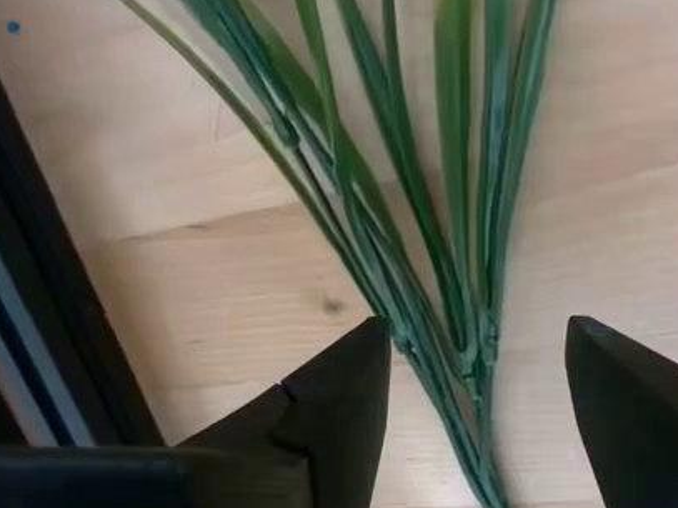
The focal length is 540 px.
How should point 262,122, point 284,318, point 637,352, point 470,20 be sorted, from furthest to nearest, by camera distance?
point 284,318 → point 262,122 → point 470,20 → point 637,352

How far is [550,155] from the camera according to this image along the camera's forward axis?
0.113m

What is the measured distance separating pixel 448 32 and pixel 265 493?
0.316 feet

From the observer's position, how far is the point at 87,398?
6.64 inches

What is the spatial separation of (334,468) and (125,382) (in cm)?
12.7

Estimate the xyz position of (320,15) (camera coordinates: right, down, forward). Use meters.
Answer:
(-0.004, -0.052, 0.118)

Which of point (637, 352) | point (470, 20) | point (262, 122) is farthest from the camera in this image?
point (262, 122)

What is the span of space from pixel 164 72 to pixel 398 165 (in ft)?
0.201

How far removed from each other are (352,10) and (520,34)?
0.036 metres

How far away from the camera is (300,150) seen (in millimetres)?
131

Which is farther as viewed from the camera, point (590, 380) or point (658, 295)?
point (658, 295)

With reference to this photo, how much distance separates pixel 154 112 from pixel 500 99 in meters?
0.085

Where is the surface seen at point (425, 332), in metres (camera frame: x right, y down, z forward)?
(0.023, 0.020, 0.138)

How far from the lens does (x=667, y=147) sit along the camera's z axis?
105 millimetres

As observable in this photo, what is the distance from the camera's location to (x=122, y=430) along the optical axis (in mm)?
177

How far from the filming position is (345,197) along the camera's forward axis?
12.9 centimetres

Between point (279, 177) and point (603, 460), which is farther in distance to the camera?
point (279, 177)

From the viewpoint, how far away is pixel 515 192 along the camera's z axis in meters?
0.118

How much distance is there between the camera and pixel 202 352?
0.165 metres

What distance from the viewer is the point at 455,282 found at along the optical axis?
0.430ft

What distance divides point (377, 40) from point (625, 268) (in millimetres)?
76

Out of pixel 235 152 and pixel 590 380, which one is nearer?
pixel 590 380

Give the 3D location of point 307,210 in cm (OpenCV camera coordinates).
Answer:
(-0.7, -1.1, 13.7)
